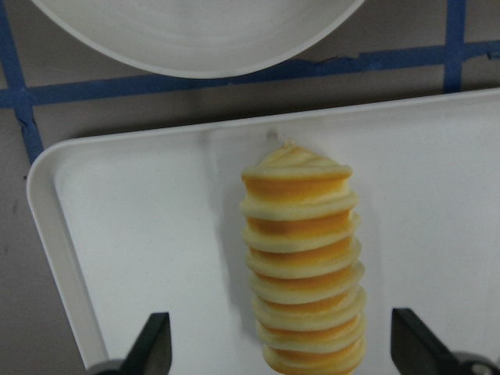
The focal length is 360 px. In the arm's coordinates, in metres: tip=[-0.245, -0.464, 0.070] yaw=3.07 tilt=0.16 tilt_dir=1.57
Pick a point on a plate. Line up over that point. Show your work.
Plate: at (177, 38)
Going straight down, the gripper lands at: (273, 278)
Error right in the image ≈ -0.046 m
Error up in the image ≈ 0.122 m
Image right, in the arm's axes = (cos(yaw), sin(yaw)) = (cos(3.07), sin(3.07)) = (-0.997, 0.072)
Image up, in the arm's axes = (-sin(yaw), cos(yaw)) = (-0.072, -0.997)
Move = error right × image right + error up × image up = -0.046 × (-0.997, 0.072) + 0.122 × (-0.072, -0.997) = (0.037, -0.125) m
New position = tip + move = (-0.245, -0.464) + (0.037, -0.125) = (-0.208, -0.589) m
Length of the move = √(0.037² + (-0.125)²) = 0.130 m
Lined up before moving (within 0.02 m)? 0.130 ≥ 0.02, so no
